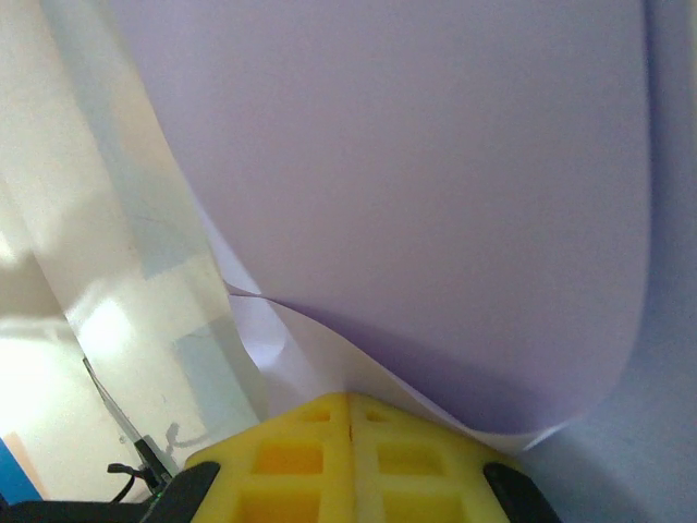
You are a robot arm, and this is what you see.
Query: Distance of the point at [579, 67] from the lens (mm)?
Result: 38mm
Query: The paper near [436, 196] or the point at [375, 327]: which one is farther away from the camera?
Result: the point at [375, 327]
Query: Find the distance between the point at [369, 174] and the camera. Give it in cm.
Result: 6.1cm
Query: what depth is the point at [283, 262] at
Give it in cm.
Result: 8.8cm
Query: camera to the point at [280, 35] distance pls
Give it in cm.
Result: 6.2cm
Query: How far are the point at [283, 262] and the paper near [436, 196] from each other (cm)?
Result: 4.2cm
